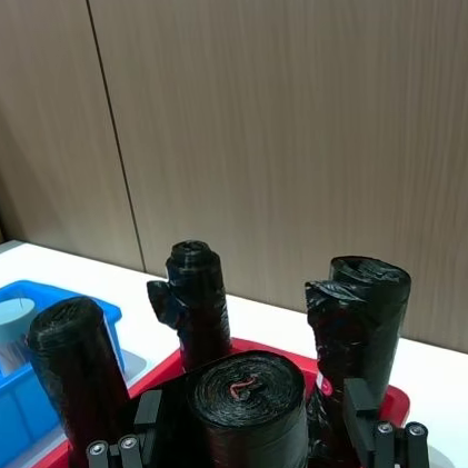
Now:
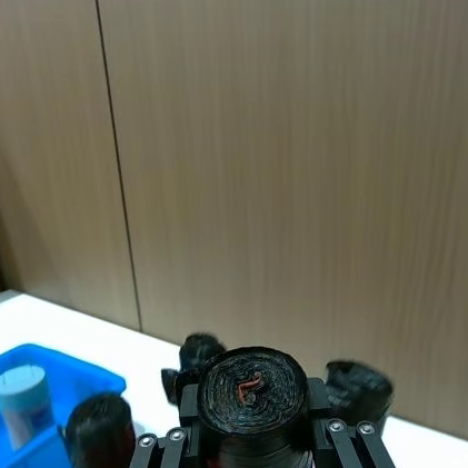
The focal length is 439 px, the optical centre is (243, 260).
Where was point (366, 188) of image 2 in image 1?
[376, 79]
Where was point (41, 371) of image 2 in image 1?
[31, 303]
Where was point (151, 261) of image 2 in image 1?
[148, 194]
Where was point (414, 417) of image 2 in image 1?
[436, 338]
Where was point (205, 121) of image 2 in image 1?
[193, 24]
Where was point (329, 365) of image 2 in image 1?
[334, 260]
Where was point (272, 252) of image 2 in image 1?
[275, 168]
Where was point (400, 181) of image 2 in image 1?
[416, 65]
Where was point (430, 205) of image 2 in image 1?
[452, 89]
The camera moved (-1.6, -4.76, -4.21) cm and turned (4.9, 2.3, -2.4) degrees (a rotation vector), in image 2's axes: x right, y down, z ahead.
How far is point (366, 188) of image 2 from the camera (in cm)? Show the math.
Same point in image 1: (376, 79)
Lens distortion: small
Corrected for the turn = (376, 79) rotated by (-4.9, -2.3, 2.4) degrees = (360, 128)
Parallax in y = 128 − 188 = -60 px
Pixels from centre = 128 − 260 = -132 px
Depth = (focal length × move down − pixels from centre × move ahead) / parallax = (439 × (-4.76) − (-132) × (-4.21)) / (-60) = (-2089.64 − 555.72) / (-60) = -2645.36 / (-60) = 44.1 cm
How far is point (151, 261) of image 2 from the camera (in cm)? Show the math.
Same point in image 1: (148, 194)
Lens distortion: small
Corrected for the turn = (148, 194) rotated by (-4.9, -2.3, 2.4) degrees = (132, 227)
Parallax in y = 227 − 261 = -34 px
Pixels from centre = 227 − 260 = -33 px
Depth = (focal length × move down − pixels from centre × move ahead) / parallax = (439 × (-4.76) − (-33) × (-4.21)) / (-34) = (-2089.64 − 138.93) / (-34) = -2228.57 / (-34) = 65.5 cm
